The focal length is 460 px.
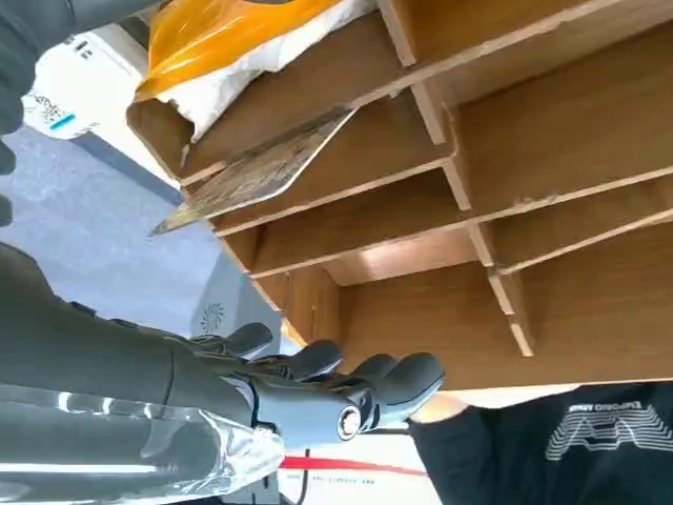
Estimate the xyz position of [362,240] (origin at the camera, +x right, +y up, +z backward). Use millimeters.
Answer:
(9, 5, -174)

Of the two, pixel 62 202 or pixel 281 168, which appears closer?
pixel 281 168

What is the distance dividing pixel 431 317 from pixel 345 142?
0.10m

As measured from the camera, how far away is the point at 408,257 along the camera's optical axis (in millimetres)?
230

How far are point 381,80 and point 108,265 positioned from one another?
7.178 ft

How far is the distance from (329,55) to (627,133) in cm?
9.0

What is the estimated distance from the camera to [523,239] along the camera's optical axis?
164 mm

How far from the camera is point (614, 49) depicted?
0.14 m

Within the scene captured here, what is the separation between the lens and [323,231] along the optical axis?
0.619 ft

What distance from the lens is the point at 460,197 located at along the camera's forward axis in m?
0.15

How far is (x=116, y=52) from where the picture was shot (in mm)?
181

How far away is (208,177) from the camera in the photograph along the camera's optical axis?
0.564ft

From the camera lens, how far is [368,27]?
140mm

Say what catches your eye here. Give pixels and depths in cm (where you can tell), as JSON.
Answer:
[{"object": "box", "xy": [602, 138], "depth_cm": 13.6}, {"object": "card", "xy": [258, 172]}, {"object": "yellow bag", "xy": [224, 32], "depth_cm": 13.9}]

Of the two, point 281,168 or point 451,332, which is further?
point 451,332

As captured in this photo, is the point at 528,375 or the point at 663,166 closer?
the point at 663,166

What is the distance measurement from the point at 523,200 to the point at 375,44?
65 millimetres

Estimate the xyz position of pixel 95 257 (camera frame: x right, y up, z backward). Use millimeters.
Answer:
(-1077, -21, -1965)
